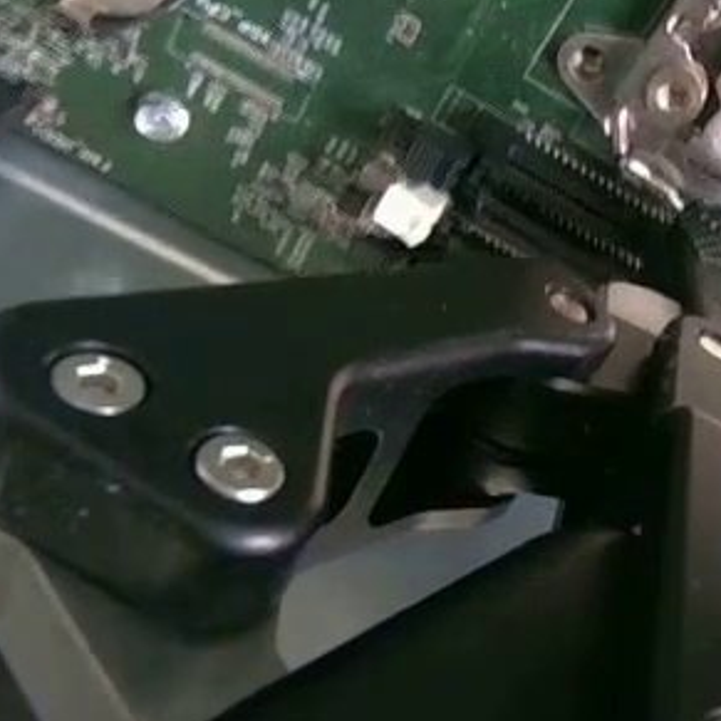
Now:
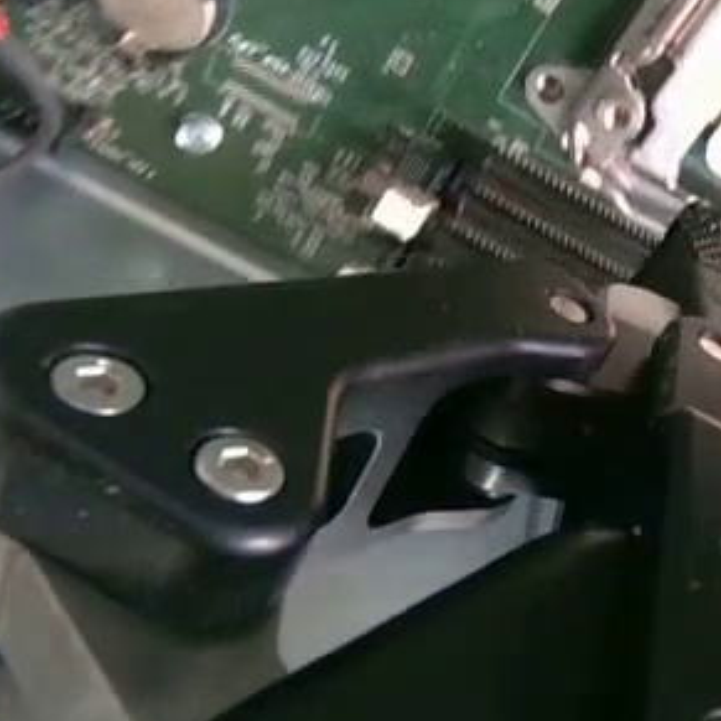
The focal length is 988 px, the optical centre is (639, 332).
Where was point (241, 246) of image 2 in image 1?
[216, 253]
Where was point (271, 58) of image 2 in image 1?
[248, 24]
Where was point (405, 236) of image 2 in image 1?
[411, 241]
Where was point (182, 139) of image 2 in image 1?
[142, 124]
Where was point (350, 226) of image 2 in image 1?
[345, 229]
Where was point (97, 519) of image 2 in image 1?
on the gripper
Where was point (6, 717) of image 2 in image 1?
on the gripper
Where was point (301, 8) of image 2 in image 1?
out of view
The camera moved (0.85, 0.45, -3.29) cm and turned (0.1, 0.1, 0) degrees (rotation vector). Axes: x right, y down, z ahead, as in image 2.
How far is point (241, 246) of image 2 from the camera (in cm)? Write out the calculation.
Same point in image 1: (216, 253)
Lens distortion: small
With the camera's turn undone = (216, 253) rotated by (-0.1, -0.1, 0) degrees = (214, 255)
Disparity in x = 214 - 241 = -27 px
Pixels from centre = 214 - 639 = -425 px
Depth = (focal length * move right - pixels from centre * move ahead) / disparity = (988 * 0.85 - (-425) * (-3.29)) / (-27) = (839.8 - 1398.25) / (-27) = -558.45 / (-27) = 20.7 cm
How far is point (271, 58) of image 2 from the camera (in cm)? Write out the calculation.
Same point in image 1: (248, 24)
Lens distortion: small
With the camera's turn undone = (248, 24) rotated by (-0.1, -0.1, 0) degrees = (246, 26)
Disparity in y = 26 - 58 = -32 px
Pixels from centre = 26 - 332 = -306 px
Depth = (focal length * move down - pixels from centre * move ahead) / disparity = (988 * 0.45 - (-306) * (-3.29)) / (-32) = (444.6 - 1006.74) / (-32) = -562.14 / (-32) = 17.6 cm
